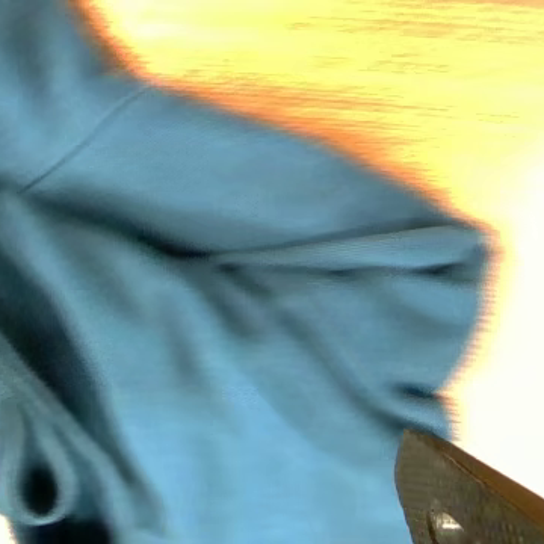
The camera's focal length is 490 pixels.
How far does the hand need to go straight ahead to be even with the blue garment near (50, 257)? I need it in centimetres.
11.3 centimetres
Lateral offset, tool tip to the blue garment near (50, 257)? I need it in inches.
left by 2.5 inches
